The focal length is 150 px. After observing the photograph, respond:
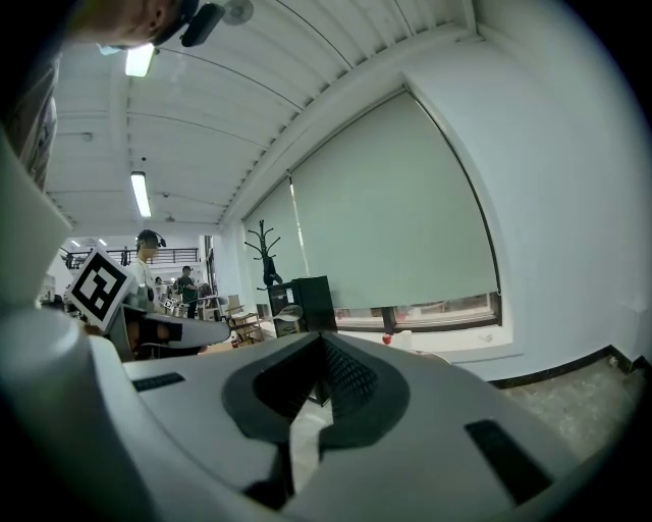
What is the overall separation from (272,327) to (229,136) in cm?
272.7

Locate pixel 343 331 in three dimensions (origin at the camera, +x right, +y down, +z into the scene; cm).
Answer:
(19.9, 80.7, 163.5)

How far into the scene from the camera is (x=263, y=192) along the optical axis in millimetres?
2386

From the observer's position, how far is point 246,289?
2861mm

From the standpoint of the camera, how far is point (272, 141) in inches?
67.82

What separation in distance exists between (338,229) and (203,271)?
6799 millimetres

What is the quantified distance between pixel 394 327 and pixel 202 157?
3127 millimetres

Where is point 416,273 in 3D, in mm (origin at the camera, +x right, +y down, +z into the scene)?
(683, 104, 1073)

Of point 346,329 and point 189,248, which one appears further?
point 189,248

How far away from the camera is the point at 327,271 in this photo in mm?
1628

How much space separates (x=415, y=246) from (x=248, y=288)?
2966 millimetres

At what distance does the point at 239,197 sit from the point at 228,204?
671mm

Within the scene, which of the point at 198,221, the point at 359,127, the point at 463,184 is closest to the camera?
the point at 463,184

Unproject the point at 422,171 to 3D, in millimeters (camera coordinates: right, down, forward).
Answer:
(739, -678, 980)

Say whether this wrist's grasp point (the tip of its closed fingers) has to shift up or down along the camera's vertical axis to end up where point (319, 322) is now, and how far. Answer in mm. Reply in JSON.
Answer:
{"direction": "down", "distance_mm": 445}

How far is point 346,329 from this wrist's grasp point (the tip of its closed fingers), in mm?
1709

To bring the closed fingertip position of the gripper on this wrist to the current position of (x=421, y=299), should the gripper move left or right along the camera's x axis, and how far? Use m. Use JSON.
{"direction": "right", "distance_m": 0.731}

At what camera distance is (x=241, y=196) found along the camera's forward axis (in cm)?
241.0

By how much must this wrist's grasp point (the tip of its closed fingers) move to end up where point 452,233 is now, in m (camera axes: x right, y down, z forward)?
(0.889, -0.234, 0.785)

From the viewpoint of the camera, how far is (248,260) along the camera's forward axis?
2.962 metres

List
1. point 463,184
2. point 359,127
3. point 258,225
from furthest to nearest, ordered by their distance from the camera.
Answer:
point 258,225
point 359,127
point 463,184

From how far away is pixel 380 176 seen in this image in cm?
120.3

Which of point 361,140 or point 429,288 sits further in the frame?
point 361,140

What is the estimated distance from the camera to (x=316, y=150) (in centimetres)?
164.5

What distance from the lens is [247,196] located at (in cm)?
241.9

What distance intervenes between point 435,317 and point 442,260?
58.0cm

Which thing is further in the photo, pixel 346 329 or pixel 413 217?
pixel 346 329
